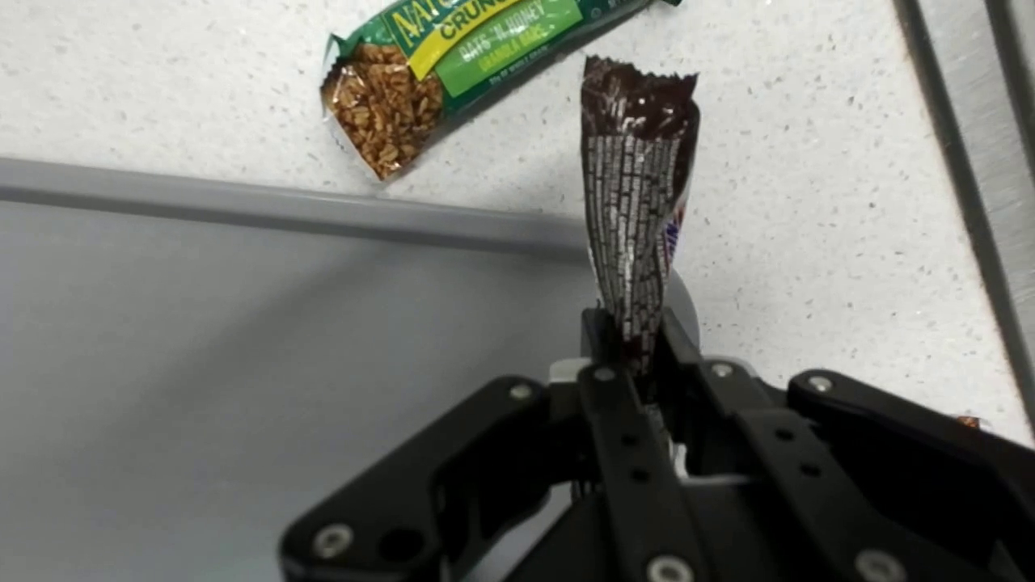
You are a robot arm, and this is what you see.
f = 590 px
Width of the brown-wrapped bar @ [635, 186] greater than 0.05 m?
No.

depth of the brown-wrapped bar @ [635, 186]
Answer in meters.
Around 0.137 m.

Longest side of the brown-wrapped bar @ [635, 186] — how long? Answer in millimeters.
About 73 mm.

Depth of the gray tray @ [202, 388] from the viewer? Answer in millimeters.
I'd say 271 mm.

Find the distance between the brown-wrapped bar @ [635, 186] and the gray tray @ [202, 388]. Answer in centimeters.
Looks like 23.0 cm.

